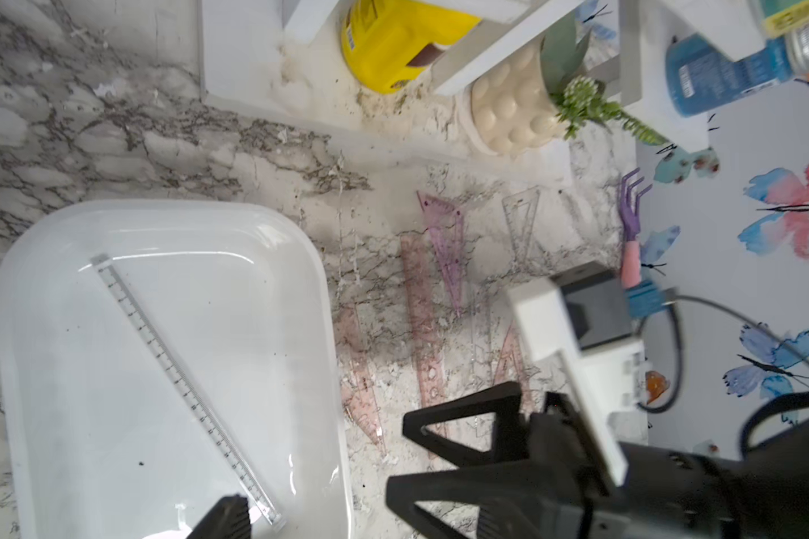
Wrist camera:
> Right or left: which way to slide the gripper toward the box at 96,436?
Left
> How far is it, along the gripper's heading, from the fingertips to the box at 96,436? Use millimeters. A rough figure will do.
111 mm
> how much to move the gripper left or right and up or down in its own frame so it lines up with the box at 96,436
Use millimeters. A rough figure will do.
Left: 163 mm, down: 87 mm
